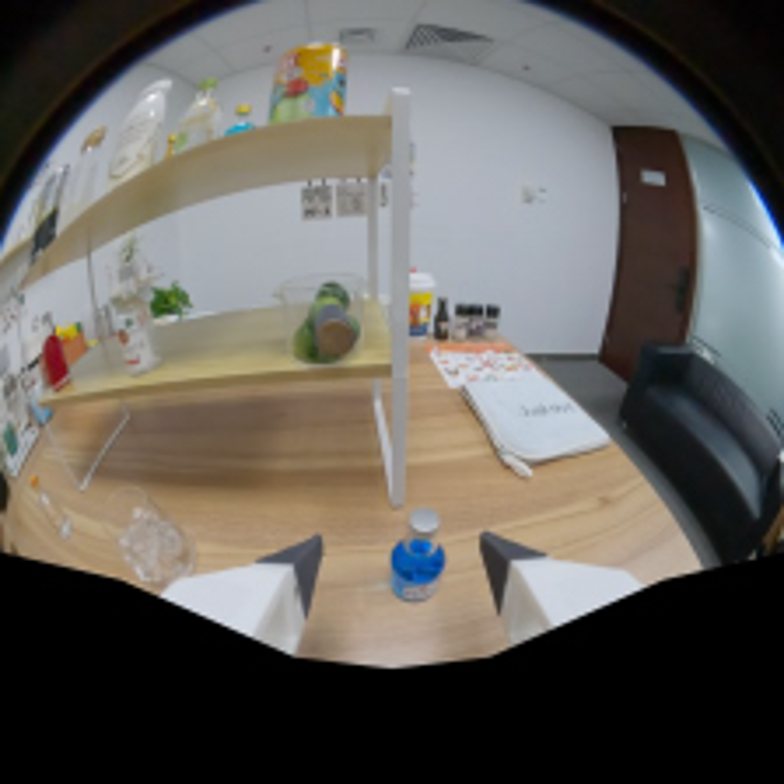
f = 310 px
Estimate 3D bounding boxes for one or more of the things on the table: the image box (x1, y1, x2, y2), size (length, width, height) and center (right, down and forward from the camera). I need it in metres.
blue liquid bottle: [392, 508, 444, 602]; [0.034, 0.026, 0.100]; [0.018, 0.124, 0.187] m

